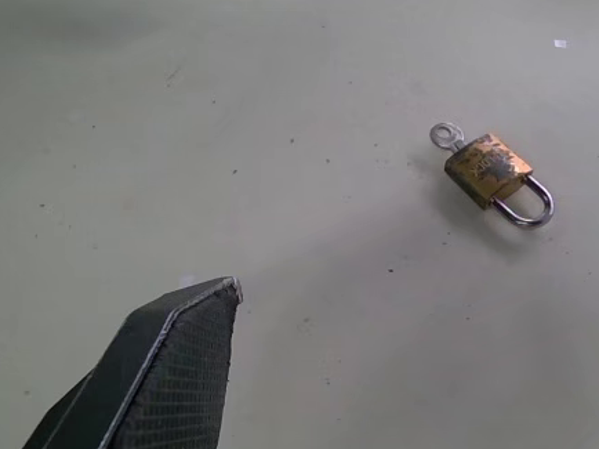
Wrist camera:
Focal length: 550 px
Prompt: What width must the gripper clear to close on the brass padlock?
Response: Around 0.02 m.

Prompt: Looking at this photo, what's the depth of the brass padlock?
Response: Around 0.19 m.

